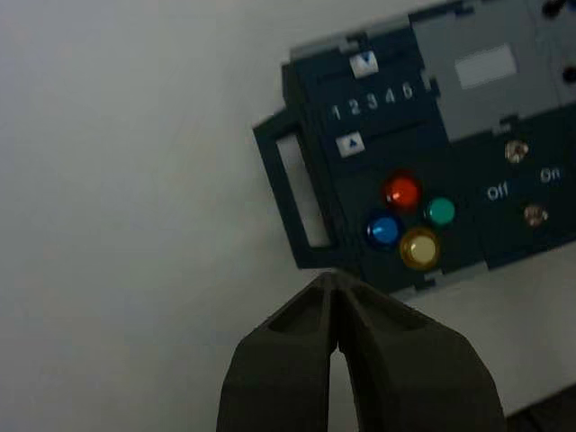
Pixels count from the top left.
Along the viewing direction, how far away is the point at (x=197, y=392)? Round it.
That's 40cm.
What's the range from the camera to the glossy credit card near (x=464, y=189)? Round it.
I don't see the glossy credit card anywhere in the frame.
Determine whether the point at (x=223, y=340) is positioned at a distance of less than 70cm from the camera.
Yes.
